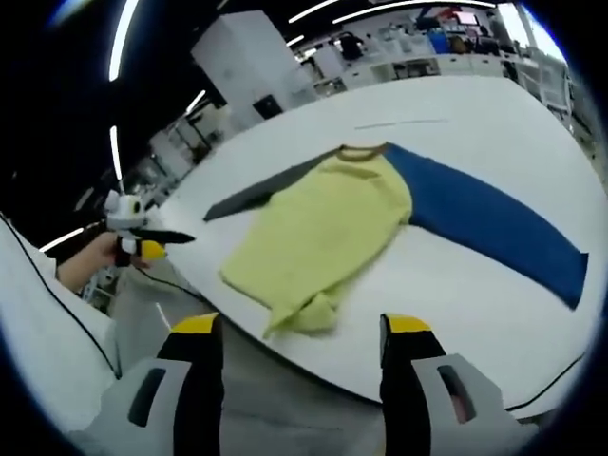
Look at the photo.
What is the direct line distance between pixel x=322, y=234 and pixel x=157, y=146? Give it in cm.
625.7 cm
What distance separates pixel x=288, y=218 from the camera? Give it in cm.
38.3 cm
How far away from the viewer does pixel x=329, y=234 sit? Give it in cm.
30.4 cm
Pixel x=273, y=286 to pixel x=143, y=168, how far? Give it in cm.
617.3 cm
is the camera less than 100 cm away from pixel x=285, y=155
Reply YES or NO.
YES
distance from camera to pixel x=143, y=168? Give it in cm.
424.8 cm
Please tell me the depth of pixel x=273, y=286 as seen from the camera. Give it in cm.
28.7 cm
please estimate depth for pixel x=322, y=234
Give it in cm.
31.3 cm
